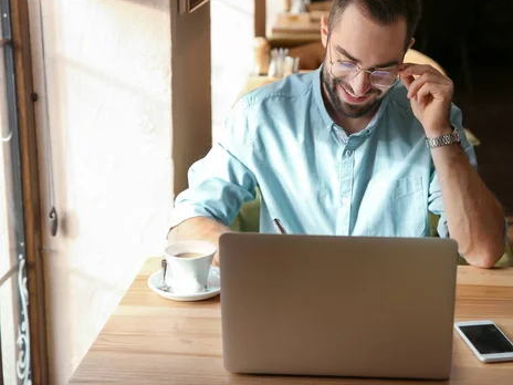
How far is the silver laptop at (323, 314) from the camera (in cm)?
130.3
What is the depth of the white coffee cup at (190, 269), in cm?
162.4
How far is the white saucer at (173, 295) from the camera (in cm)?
162.5
